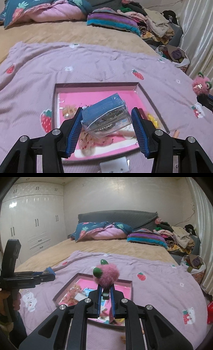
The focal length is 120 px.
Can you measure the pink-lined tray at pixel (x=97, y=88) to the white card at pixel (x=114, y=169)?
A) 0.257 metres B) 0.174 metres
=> A) 0.257 metres
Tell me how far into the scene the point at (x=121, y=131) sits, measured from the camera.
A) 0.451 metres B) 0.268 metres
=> B) 0.268 metres
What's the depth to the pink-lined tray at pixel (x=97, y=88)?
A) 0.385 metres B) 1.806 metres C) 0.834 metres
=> A) 0.385 metres
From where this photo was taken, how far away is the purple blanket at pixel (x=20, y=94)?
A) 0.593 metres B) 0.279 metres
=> B) 0.279 metres
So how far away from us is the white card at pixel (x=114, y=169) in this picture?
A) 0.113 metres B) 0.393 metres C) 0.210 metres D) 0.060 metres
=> C) 0.210 metres
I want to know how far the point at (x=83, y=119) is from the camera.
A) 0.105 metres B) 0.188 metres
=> A) 0.105 metres
